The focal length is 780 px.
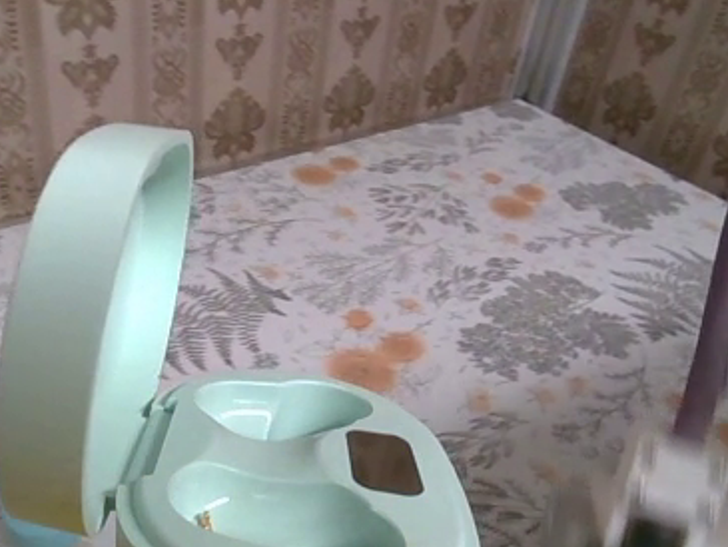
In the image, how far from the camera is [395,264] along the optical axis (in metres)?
0.623

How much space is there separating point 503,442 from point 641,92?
573 millimetres

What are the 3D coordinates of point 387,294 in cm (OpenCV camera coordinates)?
(1.7, 1.6, 58.8)

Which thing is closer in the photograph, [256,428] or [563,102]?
[256,428]

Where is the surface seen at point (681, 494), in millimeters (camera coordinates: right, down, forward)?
(70, 49, 177)

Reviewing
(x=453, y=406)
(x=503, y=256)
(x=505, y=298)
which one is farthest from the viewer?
(x=503, y=256)

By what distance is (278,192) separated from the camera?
0.690 m

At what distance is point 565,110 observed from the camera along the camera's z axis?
0.995 meters

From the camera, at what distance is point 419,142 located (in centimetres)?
81.4

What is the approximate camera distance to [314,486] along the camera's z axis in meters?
0.087

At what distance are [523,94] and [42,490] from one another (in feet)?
3.218

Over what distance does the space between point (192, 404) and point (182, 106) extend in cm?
62.5

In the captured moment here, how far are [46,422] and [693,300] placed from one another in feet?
2.116

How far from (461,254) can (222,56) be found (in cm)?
27.3

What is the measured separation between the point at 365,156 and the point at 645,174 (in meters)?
0.288

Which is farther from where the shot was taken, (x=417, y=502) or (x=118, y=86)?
(x=118, y=86)

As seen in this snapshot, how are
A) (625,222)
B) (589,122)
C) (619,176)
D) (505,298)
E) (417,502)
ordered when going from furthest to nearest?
(589,122) > (619,176) > (625,222) > (505,298) > (417,502)

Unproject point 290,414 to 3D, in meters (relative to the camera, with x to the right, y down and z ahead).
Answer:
(-0.011, 0.021, 0.114)

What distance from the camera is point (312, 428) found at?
4.50 inches

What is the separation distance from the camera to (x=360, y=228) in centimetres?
65.8

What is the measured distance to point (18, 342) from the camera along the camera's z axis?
6.8 cm

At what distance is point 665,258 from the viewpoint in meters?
0.694
